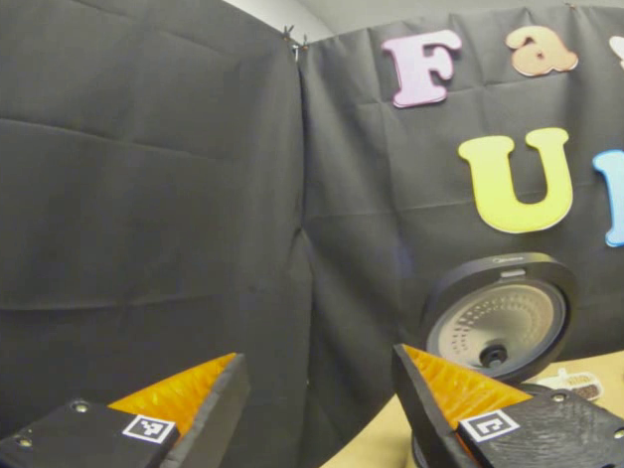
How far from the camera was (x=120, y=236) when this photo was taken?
0.616m

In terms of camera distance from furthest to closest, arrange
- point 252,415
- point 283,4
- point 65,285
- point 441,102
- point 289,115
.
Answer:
point 283,4 > point 289,115 > point 441,102 > point 252,415 > point 65,285

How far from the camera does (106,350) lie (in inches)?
21.53

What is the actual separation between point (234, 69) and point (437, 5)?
2522mm

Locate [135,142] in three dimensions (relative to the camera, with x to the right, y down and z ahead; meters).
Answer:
(-0.433, -0.236, 0.655)

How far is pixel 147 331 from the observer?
63.4 cm

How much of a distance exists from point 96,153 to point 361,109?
34.36 inches

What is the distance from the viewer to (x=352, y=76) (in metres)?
1.068

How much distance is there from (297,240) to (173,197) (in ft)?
1.515

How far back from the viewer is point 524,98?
767 mm

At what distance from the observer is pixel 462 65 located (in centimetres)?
88.1

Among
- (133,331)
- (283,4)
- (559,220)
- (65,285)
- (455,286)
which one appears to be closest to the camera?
(455,286)

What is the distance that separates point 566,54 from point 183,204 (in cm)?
139.7

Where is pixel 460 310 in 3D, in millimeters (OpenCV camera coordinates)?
(184, 115, 359)

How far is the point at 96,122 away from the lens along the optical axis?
0.569 meters

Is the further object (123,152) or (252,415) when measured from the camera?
(252,415)

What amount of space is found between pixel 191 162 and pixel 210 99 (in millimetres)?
251

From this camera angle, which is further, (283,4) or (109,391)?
(283,4)

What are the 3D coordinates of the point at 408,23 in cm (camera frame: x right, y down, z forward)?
(40.4, -96.8, 98.5)

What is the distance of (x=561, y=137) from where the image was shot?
0.698 metres

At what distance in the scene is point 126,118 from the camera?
2.074 feet

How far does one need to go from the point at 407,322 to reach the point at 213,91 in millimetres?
998

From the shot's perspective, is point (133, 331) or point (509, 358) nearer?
point (509, 358)
